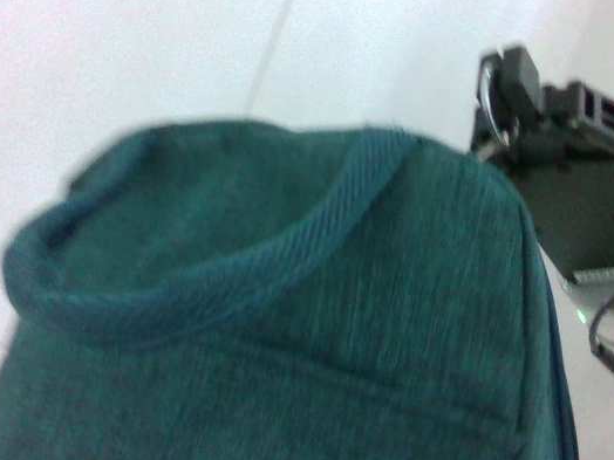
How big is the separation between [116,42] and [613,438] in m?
1.190

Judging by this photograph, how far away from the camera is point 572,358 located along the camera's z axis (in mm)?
1361

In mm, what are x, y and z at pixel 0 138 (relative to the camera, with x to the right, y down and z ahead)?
(-195, -58, 459)

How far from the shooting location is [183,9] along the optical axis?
21.27 inches

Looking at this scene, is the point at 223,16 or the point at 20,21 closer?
the point at 20,21

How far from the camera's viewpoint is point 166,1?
1.722 feet

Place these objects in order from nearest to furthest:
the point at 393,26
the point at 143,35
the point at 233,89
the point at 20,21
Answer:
the point at 20,21, the point at 143,35, the point at 233,89, the point at 393,26

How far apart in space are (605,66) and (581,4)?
0.473 feet

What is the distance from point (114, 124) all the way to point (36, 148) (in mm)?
64

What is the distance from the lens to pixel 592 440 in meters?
1.332

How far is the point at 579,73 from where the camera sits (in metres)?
1.396

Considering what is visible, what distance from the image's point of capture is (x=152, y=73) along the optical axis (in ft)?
1.772

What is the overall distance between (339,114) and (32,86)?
1.241 ft

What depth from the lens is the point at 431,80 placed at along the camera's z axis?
3.034 feet

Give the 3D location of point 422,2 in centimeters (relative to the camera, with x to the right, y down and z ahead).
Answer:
(13.2, -26.1, 82.9)

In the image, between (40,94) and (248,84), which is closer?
(40,94)

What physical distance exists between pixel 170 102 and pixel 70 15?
4.51 inches

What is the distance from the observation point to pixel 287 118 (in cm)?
70.1

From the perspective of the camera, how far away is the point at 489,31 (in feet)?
3.318

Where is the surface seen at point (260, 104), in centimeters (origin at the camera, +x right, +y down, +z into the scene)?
(-4.3, -11.6, 65.9)

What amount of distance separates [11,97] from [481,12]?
69.3 centimetres

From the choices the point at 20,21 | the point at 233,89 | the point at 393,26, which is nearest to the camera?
the point at 20,21

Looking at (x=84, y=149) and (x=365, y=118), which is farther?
(x=365, y=118)
